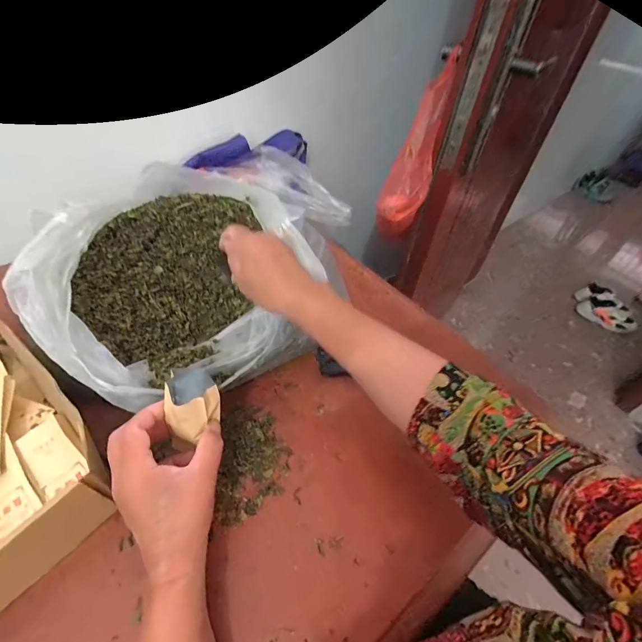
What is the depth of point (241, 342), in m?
0.37
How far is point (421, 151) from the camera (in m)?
0.59
